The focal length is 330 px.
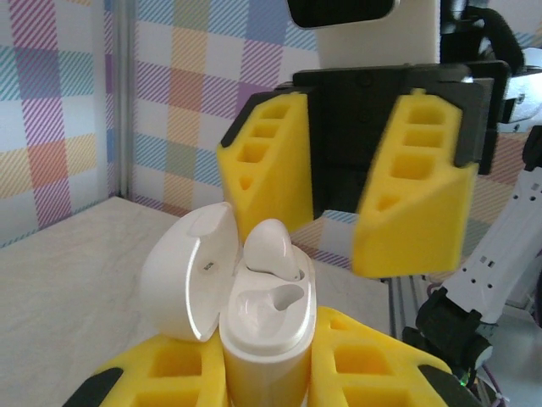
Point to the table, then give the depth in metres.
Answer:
(59, 280), 0.559 metres

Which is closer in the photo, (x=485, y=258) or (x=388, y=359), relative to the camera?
(x=388, y=359)

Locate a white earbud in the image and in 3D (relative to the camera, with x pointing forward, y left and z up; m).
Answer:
(271, 248), at (0.085, -0.001, -0.011)

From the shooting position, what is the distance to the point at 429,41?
0.134m

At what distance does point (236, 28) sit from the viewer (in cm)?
71.3

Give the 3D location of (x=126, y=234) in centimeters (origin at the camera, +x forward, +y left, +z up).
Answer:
(71.9, 30.3, -6.5)

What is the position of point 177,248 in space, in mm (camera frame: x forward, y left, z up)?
(68, 18, -9)

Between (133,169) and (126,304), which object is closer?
(126,304)

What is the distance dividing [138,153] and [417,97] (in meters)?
0.884

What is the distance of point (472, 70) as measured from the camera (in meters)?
0.132

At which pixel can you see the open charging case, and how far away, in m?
(264, 335), 0.066 m

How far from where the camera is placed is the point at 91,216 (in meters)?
0.761

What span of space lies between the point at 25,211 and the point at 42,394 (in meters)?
0.416

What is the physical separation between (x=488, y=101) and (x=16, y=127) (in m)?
0.735

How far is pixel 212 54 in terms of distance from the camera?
2.454ft

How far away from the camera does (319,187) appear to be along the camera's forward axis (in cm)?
15.8

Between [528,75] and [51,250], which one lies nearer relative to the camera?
[528,75]

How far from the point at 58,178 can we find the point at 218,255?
0.784 metres

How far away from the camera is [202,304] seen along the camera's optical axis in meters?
0.069

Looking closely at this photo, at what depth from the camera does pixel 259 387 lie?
6.7 cm
